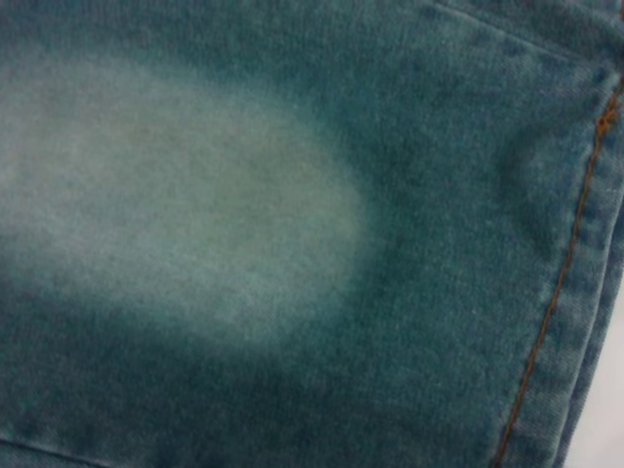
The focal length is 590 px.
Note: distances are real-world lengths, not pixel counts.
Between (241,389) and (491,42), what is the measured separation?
0.153 m

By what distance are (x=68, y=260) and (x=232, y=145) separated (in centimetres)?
7.4

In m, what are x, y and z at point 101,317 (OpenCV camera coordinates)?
(-0.078, 0.030, 0.215)

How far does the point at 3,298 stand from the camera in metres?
0.222

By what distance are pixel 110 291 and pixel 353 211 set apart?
0.307 feet

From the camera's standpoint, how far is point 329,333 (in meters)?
0.208

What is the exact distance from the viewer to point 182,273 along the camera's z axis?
218 mm

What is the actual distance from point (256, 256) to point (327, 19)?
9.1 cm

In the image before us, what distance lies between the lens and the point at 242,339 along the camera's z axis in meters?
0.209

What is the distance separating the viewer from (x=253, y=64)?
0.225 metres

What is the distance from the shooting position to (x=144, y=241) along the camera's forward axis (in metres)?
0.223

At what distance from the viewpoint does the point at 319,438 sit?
0.200m

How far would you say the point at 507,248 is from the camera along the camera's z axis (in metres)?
0.210

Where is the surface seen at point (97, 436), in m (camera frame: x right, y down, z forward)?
(-0.076, 0.069, 0.205)

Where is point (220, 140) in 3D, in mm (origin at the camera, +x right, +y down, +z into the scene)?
(-38, -37, 229)

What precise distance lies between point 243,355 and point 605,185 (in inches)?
5.57

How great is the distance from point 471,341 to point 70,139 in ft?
0.554

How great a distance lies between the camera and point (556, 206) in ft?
0.692
